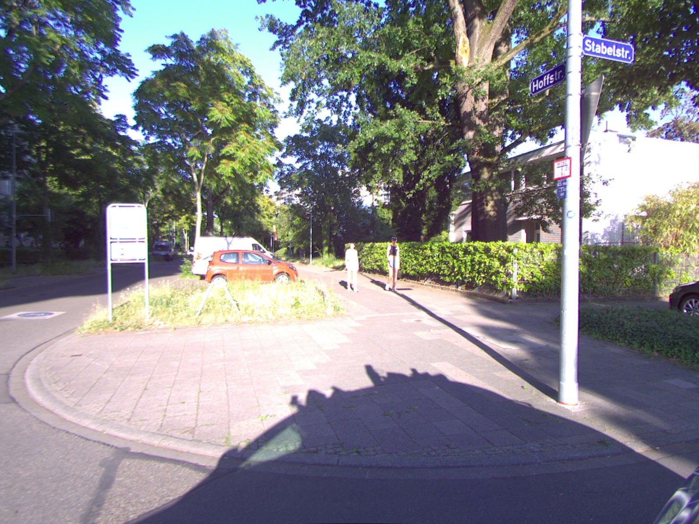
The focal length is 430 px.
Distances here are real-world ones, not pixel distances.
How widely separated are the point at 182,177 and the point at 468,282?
21.3m

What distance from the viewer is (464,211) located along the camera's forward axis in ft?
89.9

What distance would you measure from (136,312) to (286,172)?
33.5 metres

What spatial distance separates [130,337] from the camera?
7657 mm

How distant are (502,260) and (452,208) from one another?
41.7 feet

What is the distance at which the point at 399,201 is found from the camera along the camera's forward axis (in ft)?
80.1

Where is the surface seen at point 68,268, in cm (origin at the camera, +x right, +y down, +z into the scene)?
(-1673, 35, 2624)

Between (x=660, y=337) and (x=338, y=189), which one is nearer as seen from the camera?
(x=660, y=337)

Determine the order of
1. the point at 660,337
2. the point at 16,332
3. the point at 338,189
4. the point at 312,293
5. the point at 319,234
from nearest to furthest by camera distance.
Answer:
the point at 660,337
the point at 16,332
the point at 312,293
the point at 338,189
the point at 319,234

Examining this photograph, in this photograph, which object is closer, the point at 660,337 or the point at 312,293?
the point at 660,337

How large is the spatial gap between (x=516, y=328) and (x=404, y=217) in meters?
16.9

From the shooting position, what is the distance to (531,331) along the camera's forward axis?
7661 mm

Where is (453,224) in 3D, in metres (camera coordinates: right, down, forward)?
(6.88, -2.37, 28.54)

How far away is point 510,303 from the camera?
425 inches

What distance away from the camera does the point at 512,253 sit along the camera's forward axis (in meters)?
11.3

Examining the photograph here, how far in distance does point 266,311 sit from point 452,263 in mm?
7081

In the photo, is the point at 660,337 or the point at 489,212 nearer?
the point at 660,337

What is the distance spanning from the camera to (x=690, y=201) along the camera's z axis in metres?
12.8

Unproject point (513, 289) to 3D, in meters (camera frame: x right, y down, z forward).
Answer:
(4.38, 0.71, 11.44)

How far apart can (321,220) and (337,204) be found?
229 cm

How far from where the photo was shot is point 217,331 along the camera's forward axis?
8.09 m

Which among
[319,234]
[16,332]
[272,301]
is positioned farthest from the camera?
[319,234]

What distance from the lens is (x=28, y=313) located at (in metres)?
10.5
